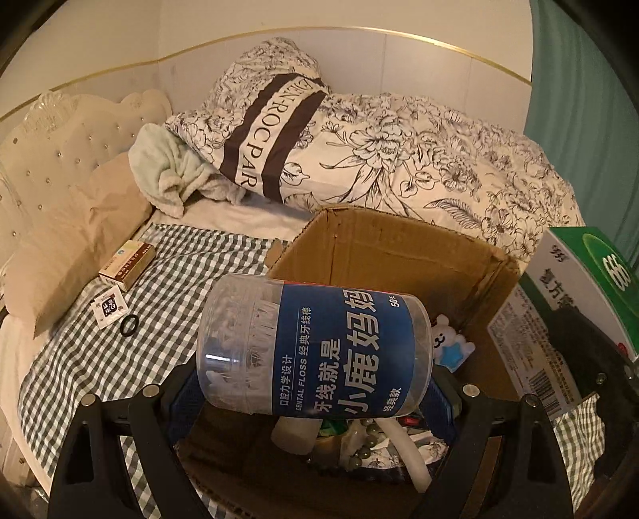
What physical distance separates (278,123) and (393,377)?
454 mm

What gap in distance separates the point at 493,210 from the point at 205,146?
0.612 metres

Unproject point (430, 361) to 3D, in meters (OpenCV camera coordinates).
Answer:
(0.045, 0.033, 0.080)

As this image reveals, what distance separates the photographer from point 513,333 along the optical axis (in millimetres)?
170

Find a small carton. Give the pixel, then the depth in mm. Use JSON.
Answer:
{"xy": [128, 266], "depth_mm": 354}

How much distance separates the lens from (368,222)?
0.840 ft

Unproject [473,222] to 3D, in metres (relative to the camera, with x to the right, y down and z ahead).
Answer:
(0.320, -0.102, 0.396)

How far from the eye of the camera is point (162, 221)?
1.684 feet

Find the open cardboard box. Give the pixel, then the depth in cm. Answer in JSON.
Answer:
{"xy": [399, 256], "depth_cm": 26.6}

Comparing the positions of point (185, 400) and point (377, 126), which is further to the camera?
point (377, 126)

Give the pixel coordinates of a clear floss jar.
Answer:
(316, 345)

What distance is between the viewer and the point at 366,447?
17.4 centimetres

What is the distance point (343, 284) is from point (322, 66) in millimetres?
1088

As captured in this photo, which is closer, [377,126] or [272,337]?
[272,337]

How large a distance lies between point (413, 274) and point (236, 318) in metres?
0.244

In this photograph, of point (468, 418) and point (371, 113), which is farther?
point (371, 113)

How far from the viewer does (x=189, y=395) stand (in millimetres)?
76

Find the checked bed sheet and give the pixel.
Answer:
[100, 359]

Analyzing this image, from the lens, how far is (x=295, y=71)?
520 millimetres

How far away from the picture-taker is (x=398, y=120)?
1.419 ft

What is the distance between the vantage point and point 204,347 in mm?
77
